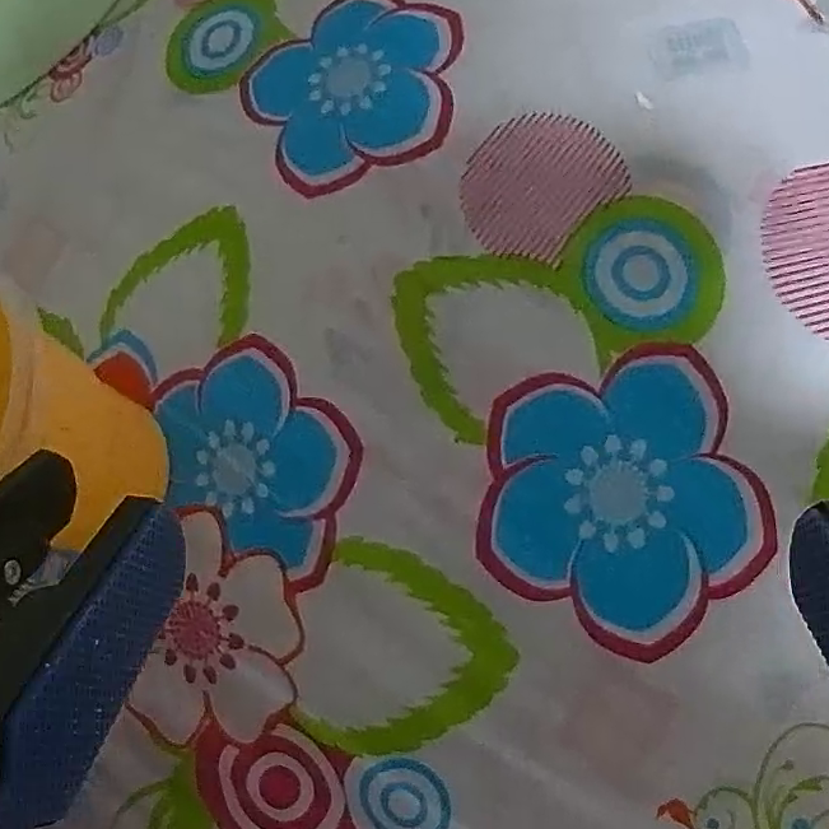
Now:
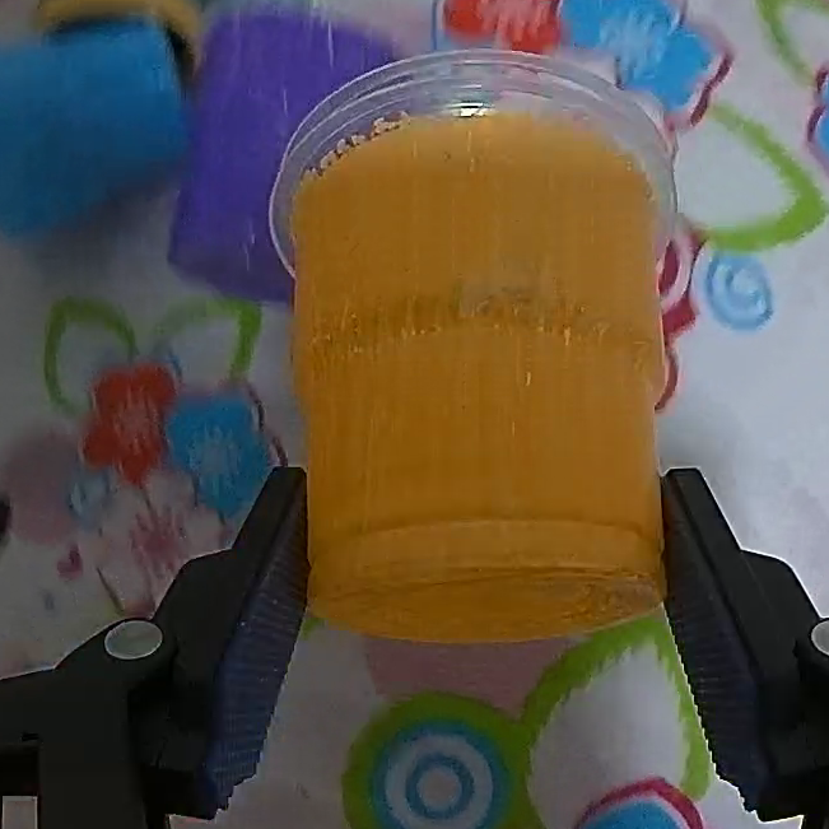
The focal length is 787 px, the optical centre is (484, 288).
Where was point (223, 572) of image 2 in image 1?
on the gripper
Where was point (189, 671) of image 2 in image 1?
on the gripper
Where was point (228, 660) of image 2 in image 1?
on the gripper
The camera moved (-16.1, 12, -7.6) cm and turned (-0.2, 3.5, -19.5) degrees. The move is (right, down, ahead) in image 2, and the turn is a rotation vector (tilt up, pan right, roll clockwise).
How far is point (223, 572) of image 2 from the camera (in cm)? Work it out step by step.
Same point in image 1: it moves with the camera, so can't triangulate
Depth ~ 8.6 cm
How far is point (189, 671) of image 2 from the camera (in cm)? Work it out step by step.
Same point in image 1: it moves with the camera, so can't triangulate
Depth ~ 6.9 cm
